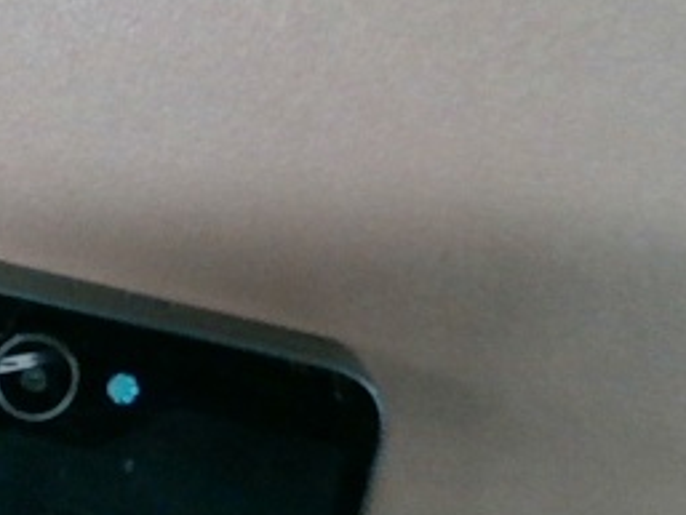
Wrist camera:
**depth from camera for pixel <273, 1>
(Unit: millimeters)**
145 millimeters

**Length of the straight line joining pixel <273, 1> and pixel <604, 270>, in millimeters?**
62 millimeters

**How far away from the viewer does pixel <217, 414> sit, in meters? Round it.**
0.14 meters

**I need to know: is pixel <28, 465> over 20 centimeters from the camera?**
no

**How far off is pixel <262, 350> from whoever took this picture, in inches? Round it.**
5 inches

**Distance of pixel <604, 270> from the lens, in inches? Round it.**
6 inches

